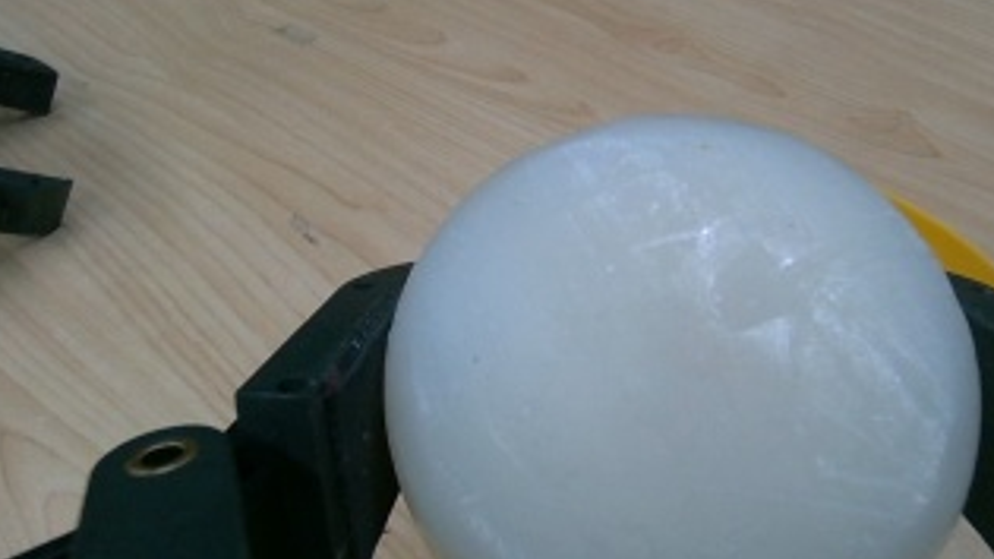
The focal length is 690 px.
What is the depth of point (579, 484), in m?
0.066
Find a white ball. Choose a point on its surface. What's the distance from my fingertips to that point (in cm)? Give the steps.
Where the fingertips would meet: pixel (655, 324), depth: about 11.2 cm
White ball: pixel (683, 377), depth: about 6.7 cm
Forward = object depth - fingertip depth = 6.7 - 11.2 = -4.5 cm
Right of the fingertips: about -0.1 cm
Down from the fingertips: about 0.3 cm
Total distance = sqrt(forward^2 + right^2 + down^2) = sqrt((-4.5)^2 + (-0.1)^2 + 0.3^2) = 4.5 cm
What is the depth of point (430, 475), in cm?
7.0
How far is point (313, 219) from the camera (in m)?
0.258
